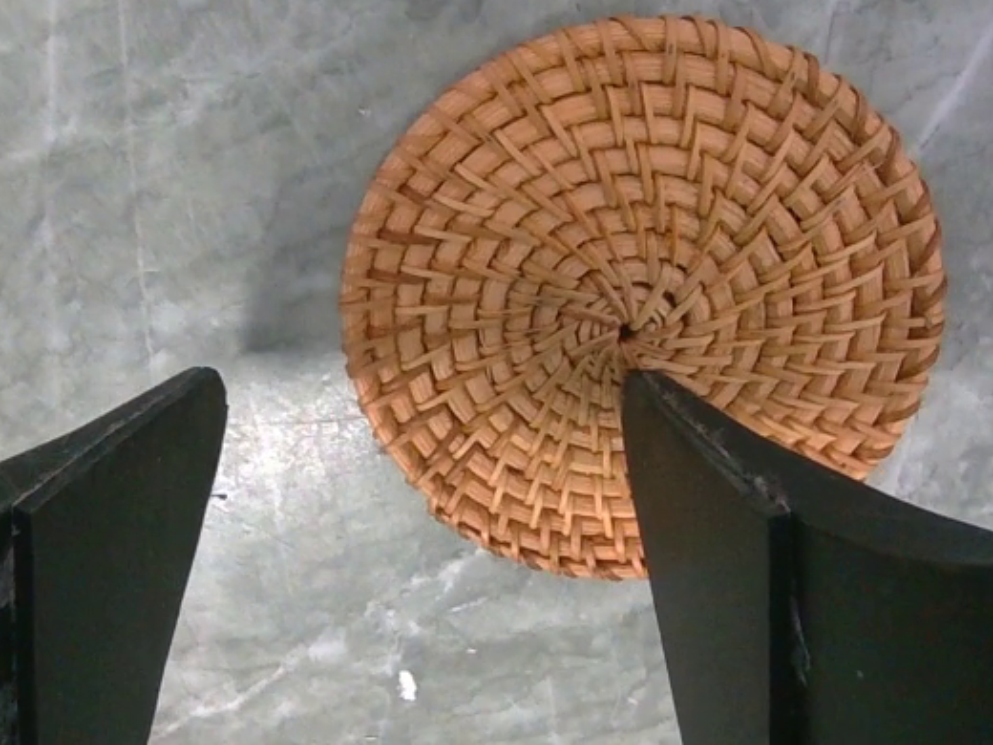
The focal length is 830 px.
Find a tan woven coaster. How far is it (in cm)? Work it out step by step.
Location: (648, 201)
Opposite edges: (363, 408), (910, 163)
Span in pixels = sqrt((910 - 363)^2 + (408 - 163)^2) = 599 px
Actual span ≈ 10.5 cm
Distance = focal length * actual span / span in pixels = 830 * 10.5 / 599 = 14.5 cm
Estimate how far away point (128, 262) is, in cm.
15.8
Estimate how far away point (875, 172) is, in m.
0.140
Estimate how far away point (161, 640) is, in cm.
11.9
